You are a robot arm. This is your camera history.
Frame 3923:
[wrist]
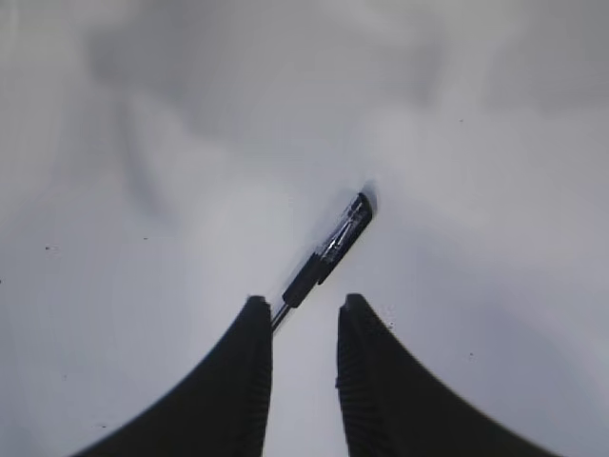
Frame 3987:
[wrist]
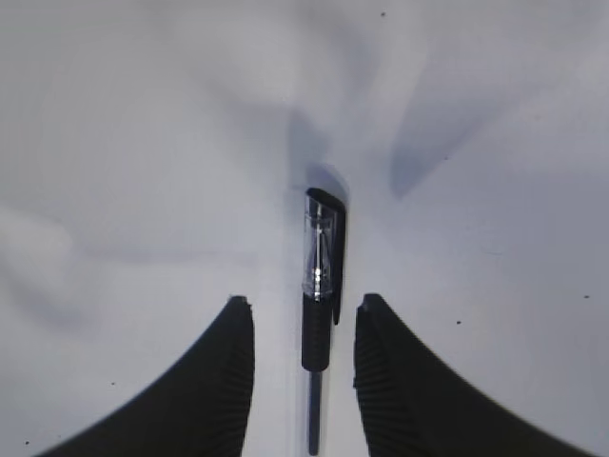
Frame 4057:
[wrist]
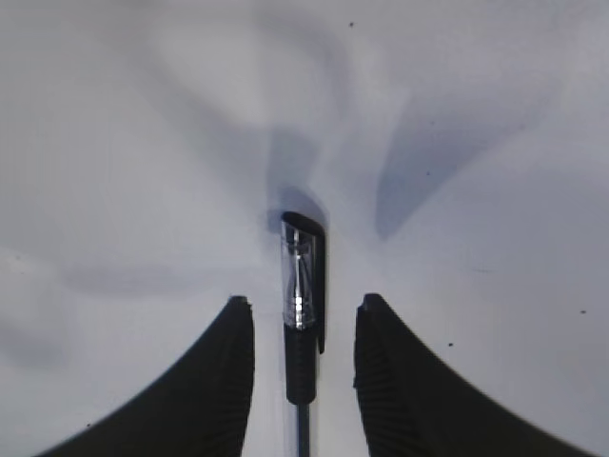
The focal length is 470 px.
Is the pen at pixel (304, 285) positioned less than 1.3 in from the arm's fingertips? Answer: yep
